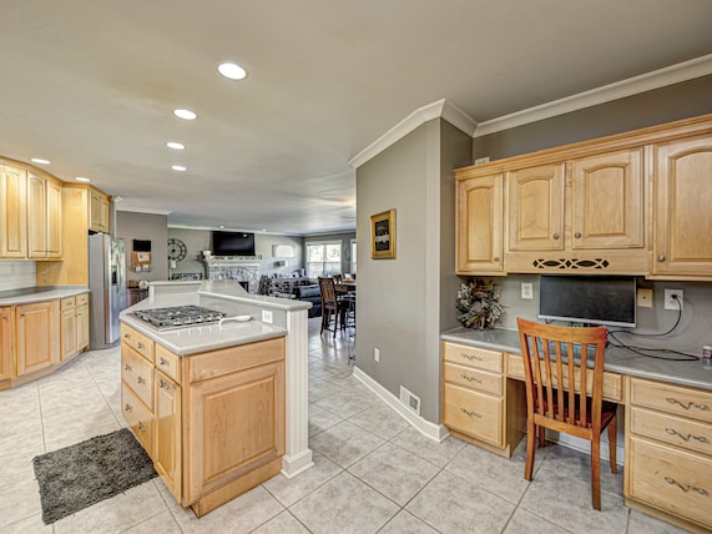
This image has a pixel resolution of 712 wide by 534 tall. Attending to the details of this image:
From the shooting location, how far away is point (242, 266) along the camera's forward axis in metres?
11.4

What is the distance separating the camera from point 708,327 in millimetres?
1879

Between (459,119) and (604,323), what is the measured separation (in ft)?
5.86

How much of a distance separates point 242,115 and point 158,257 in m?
6.19

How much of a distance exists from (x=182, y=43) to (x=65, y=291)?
4.42 meters

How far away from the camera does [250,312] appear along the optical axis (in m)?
2.32

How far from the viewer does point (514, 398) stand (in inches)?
87.4

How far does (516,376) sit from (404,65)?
2.05 metres

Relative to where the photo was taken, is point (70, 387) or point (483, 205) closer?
point (483, 205)

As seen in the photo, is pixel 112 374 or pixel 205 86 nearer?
pixel 205 86

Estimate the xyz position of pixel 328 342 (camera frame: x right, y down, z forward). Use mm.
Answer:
(-455, 1254, 5300)

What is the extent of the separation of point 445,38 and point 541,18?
0.44m

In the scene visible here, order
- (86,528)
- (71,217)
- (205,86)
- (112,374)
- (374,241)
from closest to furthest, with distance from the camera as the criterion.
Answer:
(86,528) → (205,86) → (374,241) → (112,374) → (71,217)

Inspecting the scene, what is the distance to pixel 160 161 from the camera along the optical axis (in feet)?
11.9

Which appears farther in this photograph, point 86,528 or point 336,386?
point 336,386

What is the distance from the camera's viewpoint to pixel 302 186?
4.80m

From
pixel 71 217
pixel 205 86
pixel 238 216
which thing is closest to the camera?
pixel 205 86

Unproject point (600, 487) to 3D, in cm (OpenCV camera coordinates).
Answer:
(142, 128, 185)

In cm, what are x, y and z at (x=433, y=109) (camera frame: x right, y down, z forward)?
(57, -117, 237)

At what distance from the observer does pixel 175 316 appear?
7.47 ft

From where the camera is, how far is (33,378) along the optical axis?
3.62m

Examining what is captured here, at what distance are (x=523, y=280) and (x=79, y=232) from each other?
5698mm

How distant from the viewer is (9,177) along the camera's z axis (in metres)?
3.51
